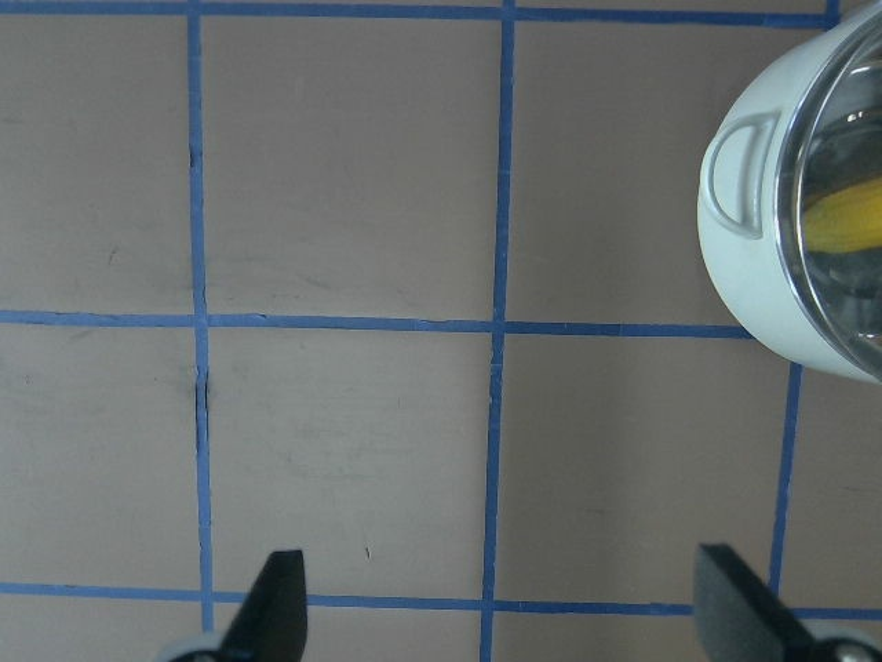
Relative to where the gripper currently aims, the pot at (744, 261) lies eighteen centimetres to the right and eight centimetres up.
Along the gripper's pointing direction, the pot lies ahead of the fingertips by twenty-six centimetres.
